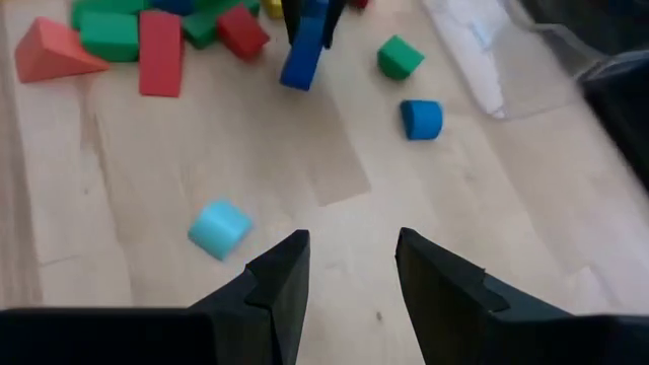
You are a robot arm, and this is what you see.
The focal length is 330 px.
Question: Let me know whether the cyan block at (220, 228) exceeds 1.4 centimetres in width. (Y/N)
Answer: Y

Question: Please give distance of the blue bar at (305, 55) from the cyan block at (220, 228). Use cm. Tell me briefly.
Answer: Estimated: 14.5 centimetres.

